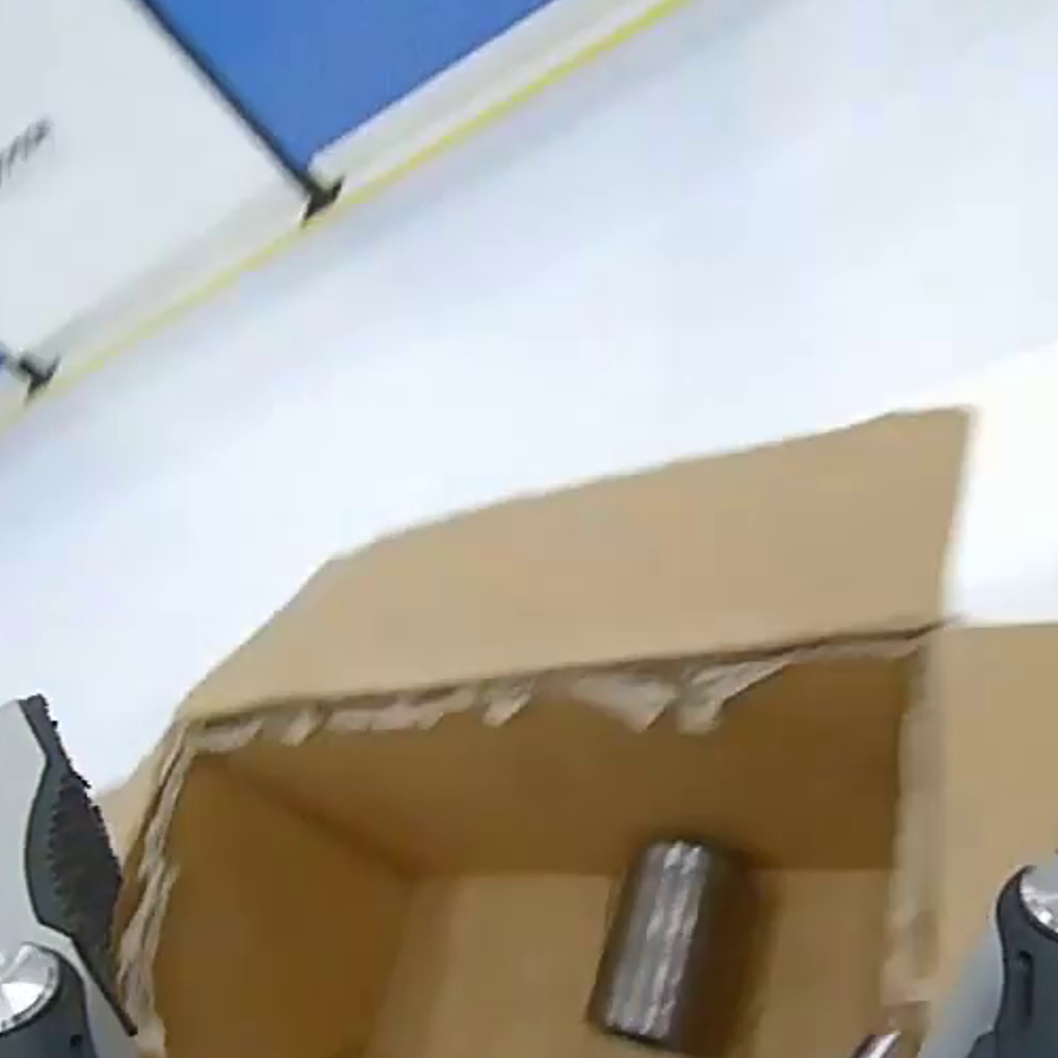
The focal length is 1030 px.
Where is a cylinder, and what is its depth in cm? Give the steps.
Pixel: (685, 904)
Edges: (654, 1044), (707, 845)
Size in the image = sqrt((707 - 654)^2 + (1044 - 845)^2) = 206 px
Physical size ≈ 7.3 cm
Depth = focal length * physical size / size in the image = 1030 * 7.3 / 206 = 36.5 cm
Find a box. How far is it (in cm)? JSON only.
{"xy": [374, 842], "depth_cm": 46.6}
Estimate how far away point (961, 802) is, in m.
0.222
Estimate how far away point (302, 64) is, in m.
2.749
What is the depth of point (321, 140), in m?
2.928
